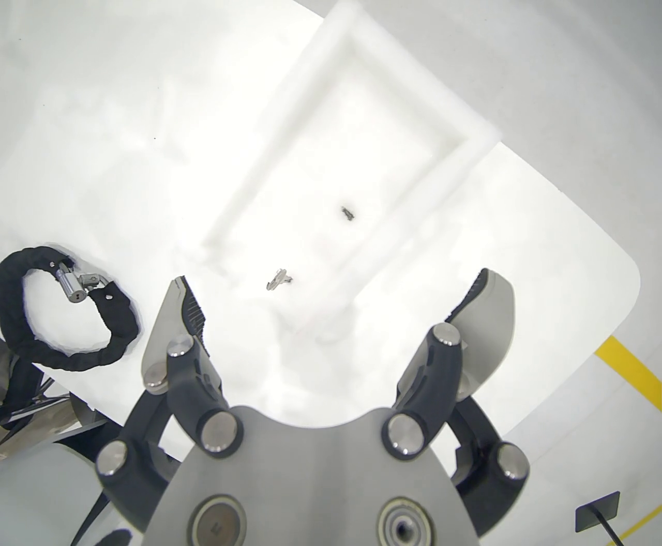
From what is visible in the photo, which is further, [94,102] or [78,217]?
[78,217]

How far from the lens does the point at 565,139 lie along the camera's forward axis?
2.325 feet

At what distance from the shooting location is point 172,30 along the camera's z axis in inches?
8.92

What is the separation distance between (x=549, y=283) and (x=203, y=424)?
1.108 ft

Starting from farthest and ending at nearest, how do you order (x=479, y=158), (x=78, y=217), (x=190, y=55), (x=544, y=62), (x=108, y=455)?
(x=544, y=62) → (x=78, y=217) → (x=190, y=55) → (x=479, y=158) → (x=108, y=455)

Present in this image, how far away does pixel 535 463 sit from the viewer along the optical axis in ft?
3.486

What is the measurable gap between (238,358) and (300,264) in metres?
0.157

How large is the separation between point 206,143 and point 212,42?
0.095m

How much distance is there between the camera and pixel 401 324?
0.280m

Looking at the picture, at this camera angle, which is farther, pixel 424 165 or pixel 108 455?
pixel 424 165

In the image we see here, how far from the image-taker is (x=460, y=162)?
19.5 cm

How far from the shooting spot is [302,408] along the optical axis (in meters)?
0.324

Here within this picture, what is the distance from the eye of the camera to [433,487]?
0.049 meters

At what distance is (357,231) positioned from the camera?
24.6 centimetres

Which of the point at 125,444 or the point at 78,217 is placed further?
the point at 78,217

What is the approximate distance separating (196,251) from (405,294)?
0.242 m

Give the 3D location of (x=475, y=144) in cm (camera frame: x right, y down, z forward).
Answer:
(12.4, -9.4, 19.0)

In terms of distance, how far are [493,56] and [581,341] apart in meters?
0.860

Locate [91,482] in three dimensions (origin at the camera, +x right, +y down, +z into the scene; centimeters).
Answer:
(-41.4, 40.3, 39.8)

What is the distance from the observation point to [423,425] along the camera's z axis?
6.1cm

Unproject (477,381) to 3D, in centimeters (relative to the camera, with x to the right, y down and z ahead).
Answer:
(5.1, 3.9, 7.7)

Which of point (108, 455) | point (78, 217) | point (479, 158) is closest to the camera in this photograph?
point (108, 455)

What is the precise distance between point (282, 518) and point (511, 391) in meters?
0.361
